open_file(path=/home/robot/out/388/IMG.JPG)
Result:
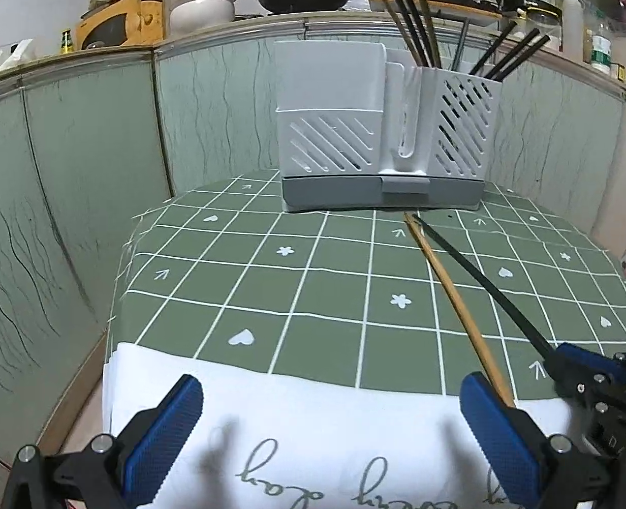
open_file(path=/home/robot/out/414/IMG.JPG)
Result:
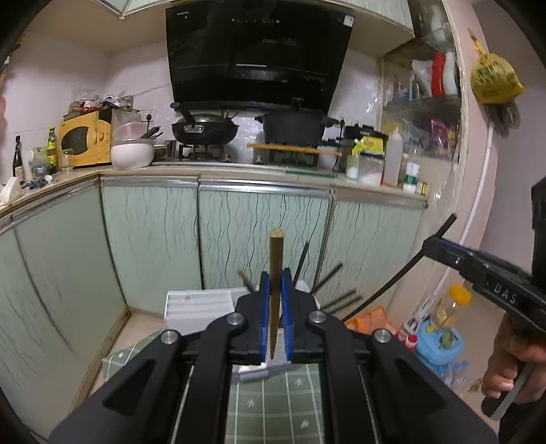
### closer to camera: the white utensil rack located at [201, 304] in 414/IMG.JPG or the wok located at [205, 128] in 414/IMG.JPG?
white utensil rack

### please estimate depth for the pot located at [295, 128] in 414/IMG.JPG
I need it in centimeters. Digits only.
80.9

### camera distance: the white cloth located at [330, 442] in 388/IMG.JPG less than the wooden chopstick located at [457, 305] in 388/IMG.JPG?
Yes

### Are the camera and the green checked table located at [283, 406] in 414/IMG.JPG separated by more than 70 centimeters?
No

